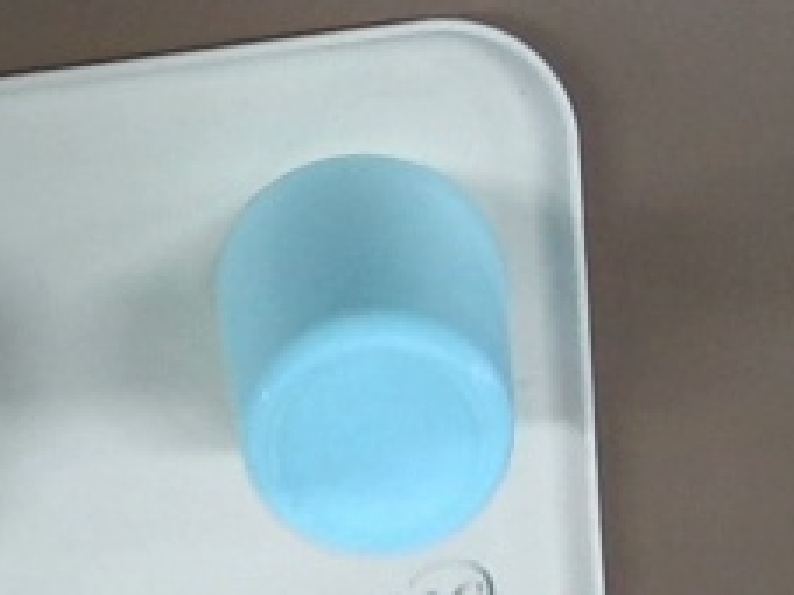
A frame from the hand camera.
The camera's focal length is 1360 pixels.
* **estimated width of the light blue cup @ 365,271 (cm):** 5.9
